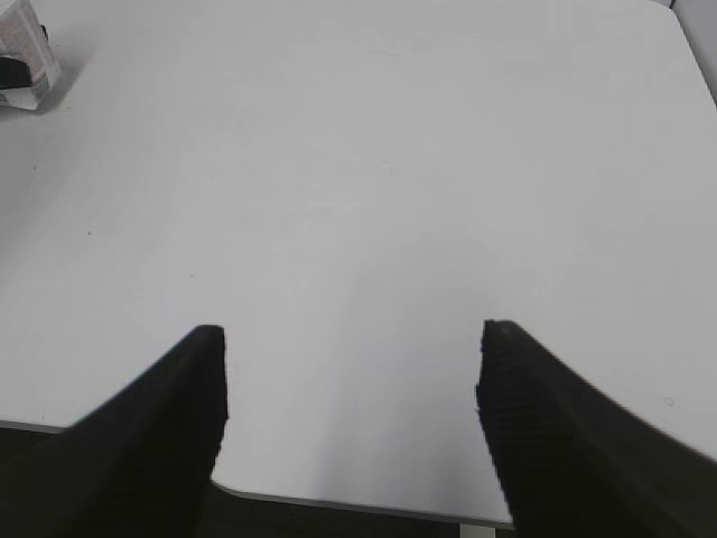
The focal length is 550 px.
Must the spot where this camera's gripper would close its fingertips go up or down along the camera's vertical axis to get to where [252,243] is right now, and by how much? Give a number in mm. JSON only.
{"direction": "up", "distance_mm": 29}

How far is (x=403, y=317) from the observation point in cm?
39.1

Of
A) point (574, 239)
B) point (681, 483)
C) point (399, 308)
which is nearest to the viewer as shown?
point (681, 483)

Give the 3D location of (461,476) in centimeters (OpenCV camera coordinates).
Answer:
(5.9, 13.5, 32.8)

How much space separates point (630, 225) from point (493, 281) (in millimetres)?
133

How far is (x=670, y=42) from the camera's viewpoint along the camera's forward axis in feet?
2.001

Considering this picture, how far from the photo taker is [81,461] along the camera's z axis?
0.234 ft

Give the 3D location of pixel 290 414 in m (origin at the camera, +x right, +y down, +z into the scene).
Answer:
(-0.044, 0.104, 0.346)

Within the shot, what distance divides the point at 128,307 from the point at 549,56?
1.575 feet

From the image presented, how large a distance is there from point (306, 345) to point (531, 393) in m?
0.293

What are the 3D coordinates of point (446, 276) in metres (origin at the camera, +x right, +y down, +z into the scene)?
(0.064, 0.021, 0.414)

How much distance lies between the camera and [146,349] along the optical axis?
36.9 cm

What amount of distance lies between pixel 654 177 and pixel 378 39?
1.008 ft

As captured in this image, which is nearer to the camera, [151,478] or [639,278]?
[151,478]

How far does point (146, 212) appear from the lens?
439 mm

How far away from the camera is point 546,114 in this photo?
0.528 meters

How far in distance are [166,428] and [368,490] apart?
26.2cm

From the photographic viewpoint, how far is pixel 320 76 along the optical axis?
0.552m

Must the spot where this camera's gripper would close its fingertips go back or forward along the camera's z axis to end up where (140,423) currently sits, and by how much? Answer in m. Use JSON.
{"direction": "back", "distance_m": 0.040}

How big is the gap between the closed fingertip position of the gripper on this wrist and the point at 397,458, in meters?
0.235

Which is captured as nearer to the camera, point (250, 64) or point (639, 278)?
point (639, 278)

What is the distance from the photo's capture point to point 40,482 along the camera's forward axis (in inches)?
2.61

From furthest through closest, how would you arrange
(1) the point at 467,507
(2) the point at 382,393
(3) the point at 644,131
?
(3) the point at 644,131 > (2) the point at 382,393 > (1) the point at 467,507

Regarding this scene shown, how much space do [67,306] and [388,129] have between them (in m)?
0.301

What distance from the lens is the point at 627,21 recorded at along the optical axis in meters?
0.629

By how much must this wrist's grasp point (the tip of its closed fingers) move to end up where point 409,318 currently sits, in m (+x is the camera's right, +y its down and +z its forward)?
(0.036, 0.025, 0.269)

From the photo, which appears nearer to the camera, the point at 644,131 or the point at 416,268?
the point at 416,268
